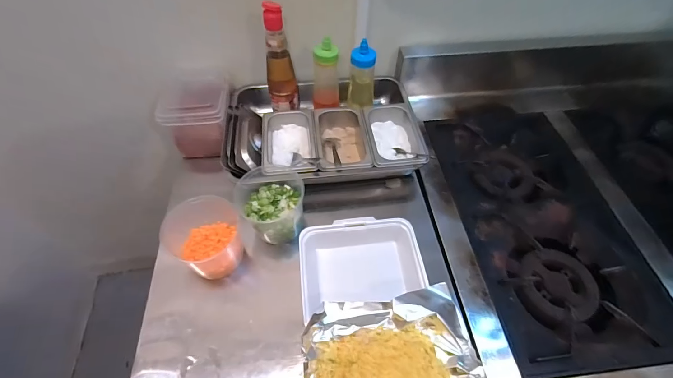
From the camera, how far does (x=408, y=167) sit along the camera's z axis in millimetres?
637

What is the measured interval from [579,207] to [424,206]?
1.078 ft

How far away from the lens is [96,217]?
42.77 inches

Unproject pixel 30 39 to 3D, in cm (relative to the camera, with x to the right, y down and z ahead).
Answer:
(-80.3, -39.2, 88.3)

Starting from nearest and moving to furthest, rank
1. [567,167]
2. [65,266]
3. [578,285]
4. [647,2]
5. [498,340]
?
[498,340] → [578,285] → [567,167] → [647,2] → [65,266]

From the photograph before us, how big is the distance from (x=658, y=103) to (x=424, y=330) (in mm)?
832

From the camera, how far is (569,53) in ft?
2.685

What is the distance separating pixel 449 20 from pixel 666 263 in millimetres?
662

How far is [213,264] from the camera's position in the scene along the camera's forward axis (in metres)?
0.536

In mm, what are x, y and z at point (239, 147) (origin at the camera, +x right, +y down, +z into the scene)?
(-185, -79, 634)

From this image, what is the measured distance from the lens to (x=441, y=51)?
2.791ft

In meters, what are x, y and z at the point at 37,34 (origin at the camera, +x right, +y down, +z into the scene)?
(-0.798, -0.414, 0.897)

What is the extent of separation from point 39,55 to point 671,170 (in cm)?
156.7

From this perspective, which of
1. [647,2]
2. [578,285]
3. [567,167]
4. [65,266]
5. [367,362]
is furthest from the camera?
[65,266]

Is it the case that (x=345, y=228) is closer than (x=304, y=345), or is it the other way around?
(x=304, y=345)

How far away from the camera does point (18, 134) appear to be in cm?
85.7

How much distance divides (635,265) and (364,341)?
505mm

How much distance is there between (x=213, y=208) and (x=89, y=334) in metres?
1.051

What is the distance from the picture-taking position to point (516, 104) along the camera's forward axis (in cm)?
82.5

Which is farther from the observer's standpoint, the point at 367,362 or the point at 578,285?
the point at 578,285

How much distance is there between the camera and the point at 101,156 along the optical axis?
1085 mm

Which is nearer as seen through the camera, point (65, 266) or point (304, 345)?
point (304, 345)

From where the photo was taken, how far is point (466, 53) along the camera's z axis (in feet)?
2.815
